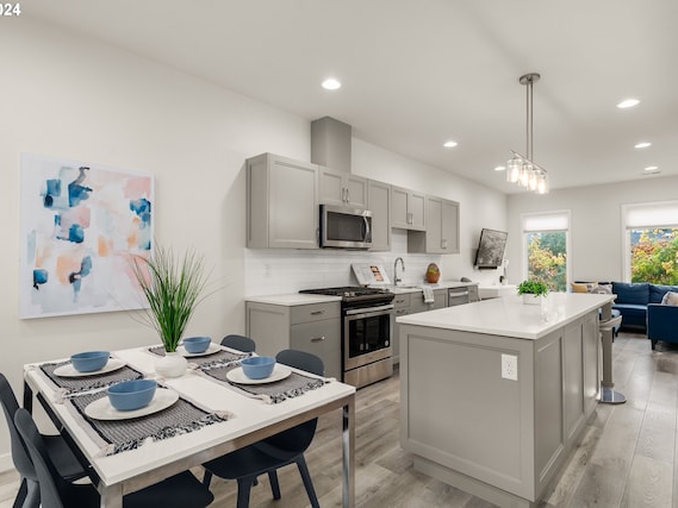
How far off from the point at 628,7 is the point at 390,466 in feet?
10.5

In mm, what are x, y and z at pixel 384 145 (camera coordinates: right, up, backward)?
(608, 1447, -5264)

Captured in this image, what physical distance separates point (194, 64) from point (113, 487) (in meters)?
3.09

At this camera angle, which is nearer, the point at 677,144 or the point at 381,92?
the point at 381,92

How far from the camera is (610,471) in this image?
7.77 feet

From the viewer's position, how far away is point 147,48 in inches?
116

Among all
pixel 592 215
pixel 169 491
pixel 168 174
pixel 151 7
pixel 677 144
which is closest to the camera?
pixel 169 491

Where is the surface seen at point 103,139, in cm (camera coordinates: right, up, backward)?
(-167, 81, -285)

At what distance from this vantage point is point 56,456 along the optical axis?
5.77ft

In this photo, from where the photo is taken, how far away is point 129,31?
8.98 feet

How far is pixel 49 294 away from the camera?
2.59 metres

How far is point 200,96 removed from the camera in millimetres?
3413

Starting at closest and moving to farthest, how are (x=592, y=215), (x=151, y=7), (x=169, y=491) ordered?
(x=169, y=491)
(x=151, y=7)
(x=592, y=215)

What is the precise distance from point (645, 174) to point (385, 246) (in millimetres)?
5309

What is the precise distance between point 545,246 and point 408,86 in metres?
6.39

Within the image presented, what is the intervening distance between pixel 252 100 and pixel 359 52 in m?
1.30

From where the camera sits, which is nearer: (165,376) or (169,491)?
(169,491)

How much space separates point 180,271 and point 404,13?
251 cm

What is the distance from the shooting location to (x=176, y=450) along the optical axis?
107 centimetres

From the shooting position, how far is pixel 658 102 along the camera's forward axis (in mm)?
3751

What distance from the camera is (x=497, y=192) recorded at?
842 centimetres

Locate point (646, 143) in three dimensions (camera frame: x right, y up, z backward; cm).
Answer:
(400, 144, -506)
